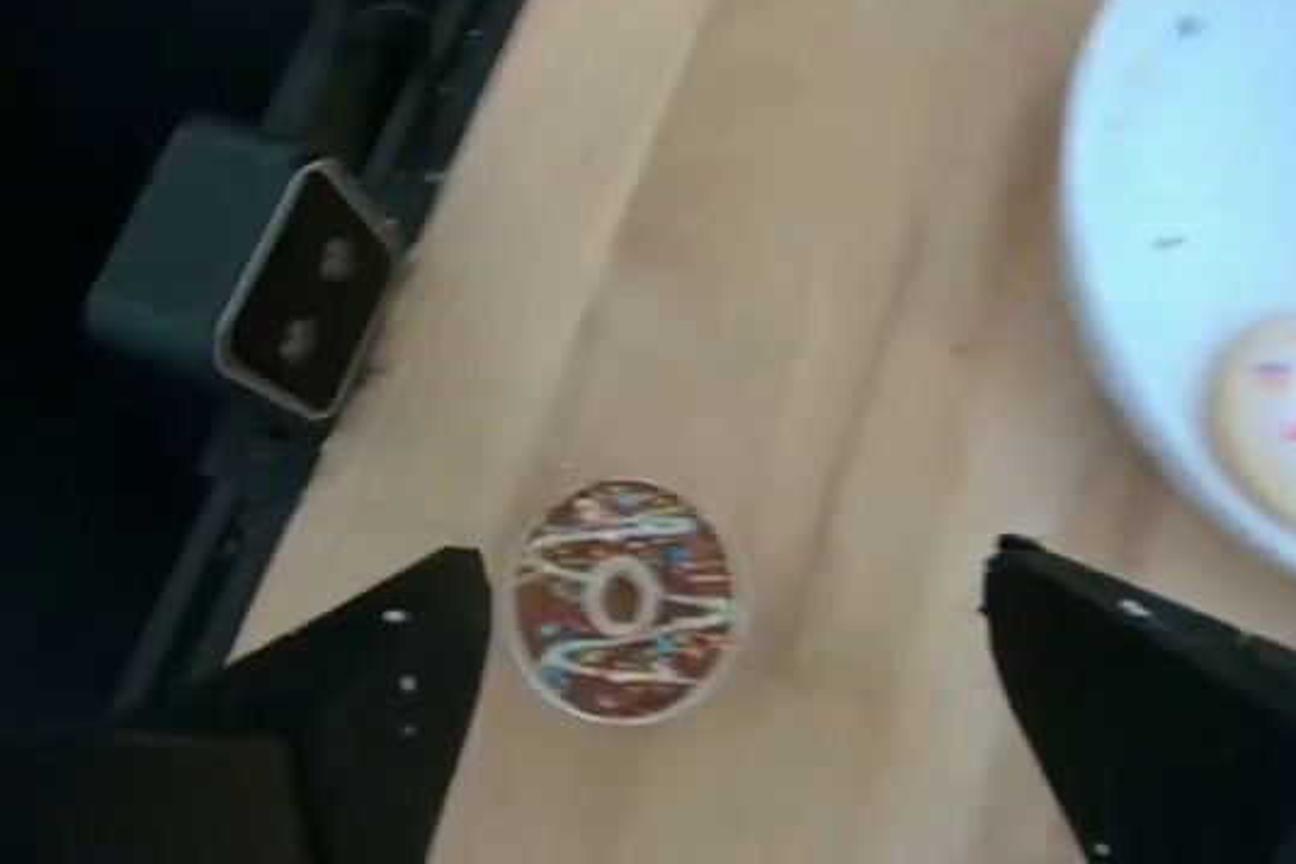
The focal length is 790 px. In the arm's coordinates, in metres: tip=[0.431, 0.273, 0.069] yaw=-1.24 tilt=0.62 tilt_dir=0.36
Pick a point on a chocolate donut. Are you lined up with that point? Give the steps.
Chocolate donut: at (622, 588)
Going straight down, the gripper lands at: (719, 588)
Error right in the picture ≈ -0.019 m
Error up in the picture ≈ 0.000 m
Picture right, in the arm's axes = (cos(yaw), sin(yaw)) = (cos(-1.24), sin(-1.24)) = (0.325, -0.946)
Picture up, in the arm's axes = (-sin(yaw), cos(yaw)) = (0.946, 0.325)
Move = error right · picture right + error up · picture up = -0.019 · (0.325, -0.946) + 0.000 · (0.946, 0.325) = (-0.006, 0.018) m
Target = tip + move = (0.431, 0.273) + (-0.006, 0.018) = (0.425, 0.291) m
Distance to move = √((-0.006)² + 0.018²) = 0.019 m
Lined up (within 0.02 m)? 0.019 < 0.02, so yes
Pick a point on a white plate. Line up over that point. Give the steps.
White plate: at (1248, 217)
Going straight down, the gripper lands at: (719, 588)
Error right in the picture ≈ 0.128 m
Error up in the picture ≈ 0.087 m
Picture right, in the arm's axes = (cos(yaw), sin(yaw)) = (cos(-1.24), sin(-1.24)) = (0.325, -0.946)
Picture up, in the arm's axes = (-sin(yaw), cos(yaw)) = (0.946, 0.325)
Move = error right · picture right + error up · picture up = 0.128 · (0.325, -0.946) + 0.087 · (0.946, 0.325) = (0.124, -0.093) m
Target = tip + move = (0.431, 0.273) + (0.124, -0.093) = (0.555, 0.180) m
Distance to move = √(0.124² + (-0.093)²) = 0.155 m
Lined up before the move (within 0.02 m)? 0.155 ≥ 0.02, so no
